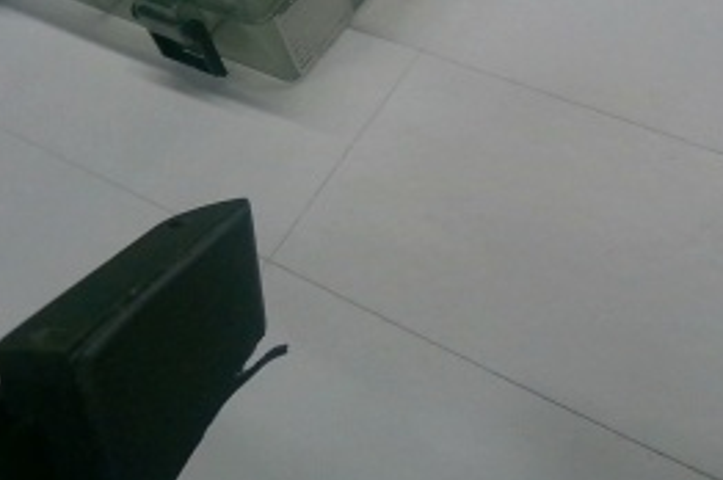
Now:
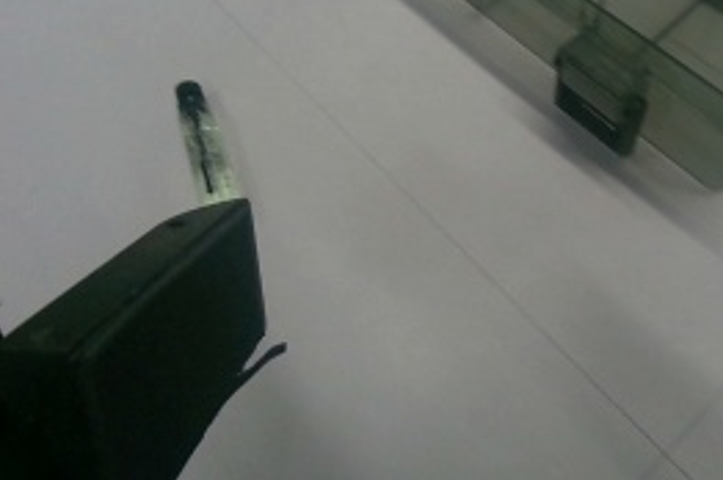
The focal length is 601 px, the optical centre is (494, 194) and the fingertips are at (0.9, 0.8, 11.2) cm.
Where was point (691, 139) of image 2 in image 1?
[248, 43]
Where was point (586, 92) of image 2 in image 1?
[163, 30]
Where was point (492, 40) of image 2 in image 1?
[118, 29]
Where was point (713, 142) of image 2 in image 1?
[250, 35]
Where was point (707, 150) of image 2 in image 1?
[261, 47]
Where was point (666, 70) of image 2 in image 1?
out of view
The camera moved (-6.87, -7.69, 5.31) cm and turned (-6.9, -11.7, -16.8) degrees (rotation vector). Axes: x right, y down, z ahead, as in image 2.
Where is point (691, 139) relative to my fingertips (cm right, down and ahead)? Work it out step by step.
Match in image 1: (248, 43)
Lens distortion: small
Without the rotation = (248, 43) rotated by (6.9, 11.7, 16.8) degrees = (436, -73)
Parallax in x = 436 - 691 = -255 px
Pixels from centre = 436 - 494 = -58 px
Depth = (focal length × move right - pixels from centre × move ahead) / parallax = (601 × (-6.87) - (-58) × 5.31) / (-255) = (-4128.87 - (-307.98)) / (-255) = -3820.89 / (-255) = 15.0 cm
Right of the camera = (x - centre x) × depth / focal length = (691 - 494) × 15.0 / 601 = 4.9 cm
Down from the camera = (y - centre y) × depth / focal length = (139 - 194) × 15.0 / 601 = -1.4 cm
Offset = (right, down, depth) - fingertips = (4.9, -1.4, 15.0) - (0.9, 0.8, 11.2) = (4.0, -2.2, 3.8) cm
Between the fingers? no
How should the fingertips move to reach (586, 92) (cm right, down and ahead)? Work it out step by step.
Match in image 1: (163, 30)
Lens distortion: small
Without the rotation = (163, 30) rotated by (6.9, 11.7, 16.8) degrees = (363, -104)
Parallax in x = 363 - 586 = -223 px
Pixels from centre = 363 - 494 = -131 px
Depth = (focal length × move right - pixels from centre × move ahead) / parallax = (601 × (-6.87) - (-131) × 5.31) / (-223) = (-4128.87 - (-695.61)) / (-223) = -3433.26 / (-223) = 15.4 cm
Right of the camera = (x - centre x) × depth / focal length = (586 - 494) × 15.4 / 601 = 2.4 cm
Down from the camera = (y - centre y) × depth / focal length = (92 - 194) × 15.4 / 601 = -2.6 cm
Offset = (right, down, depth) - fingertips = (2.4, -2.6, 15.4) - (0.9, 0.8, 11.2) = (1.5, -3.4, 4.2) cm
Between the fingers? no
